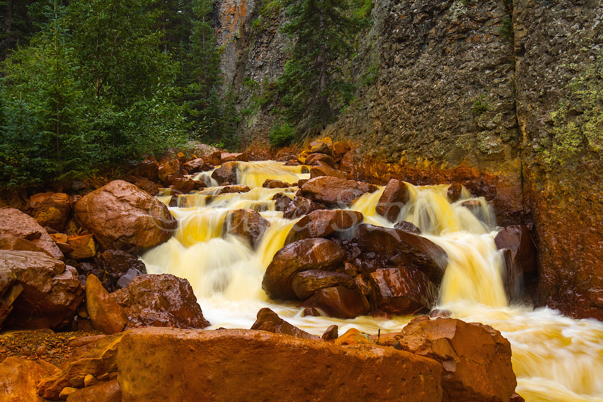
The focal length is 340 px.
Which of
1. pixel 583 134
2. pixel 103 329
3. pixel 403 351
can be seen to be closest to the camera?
pixel 403 351

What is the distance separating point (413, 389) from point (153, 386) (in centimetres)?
169

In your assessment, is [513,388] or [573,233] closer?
[513,388]

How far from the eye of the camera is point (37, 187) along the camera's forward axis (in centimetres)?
669

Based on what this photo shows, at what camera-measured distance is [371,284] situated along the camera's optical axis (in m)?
5.36

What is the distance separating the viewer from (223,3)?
2581 cm

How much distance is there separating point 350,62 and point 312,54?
1.82m

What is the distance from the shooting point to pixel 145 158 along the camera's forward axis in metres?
10.6

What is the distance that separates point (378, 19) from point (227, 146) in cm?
1256

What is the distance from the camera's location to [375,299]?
5.23 meters

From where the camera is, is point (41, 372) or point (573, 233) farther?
point (573, 233)

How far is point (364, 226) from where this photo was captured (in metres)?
6.13

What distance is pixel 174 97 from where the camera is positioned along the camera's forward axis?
45.2ft

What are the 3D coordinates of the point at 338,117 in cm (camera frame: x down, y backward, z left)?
(-340, -1378, -151)

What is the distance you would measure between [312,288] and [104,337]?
110 inches

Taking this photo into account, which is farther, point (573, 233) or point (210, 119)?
point (210, 119)

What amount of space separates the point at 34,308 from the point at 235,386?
302 cm

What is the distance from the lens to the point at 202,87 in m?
24.0

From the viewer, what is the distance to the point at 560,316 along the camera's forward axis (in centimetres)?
484

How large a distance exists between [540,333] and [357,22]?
12.2m

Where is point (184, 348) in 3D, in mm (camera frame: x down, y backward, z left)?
(920, -2105, 731)

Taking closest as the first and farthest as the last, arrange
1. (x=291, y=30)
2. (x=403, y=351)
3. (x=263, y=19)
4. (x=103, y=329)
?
(x=403, y=351), (x=103, y=329), (x=291, y=30), (x=263, y=19)

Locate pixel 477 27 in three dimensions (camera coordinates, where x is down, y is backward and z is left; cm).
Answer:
(-407, -792, -411)
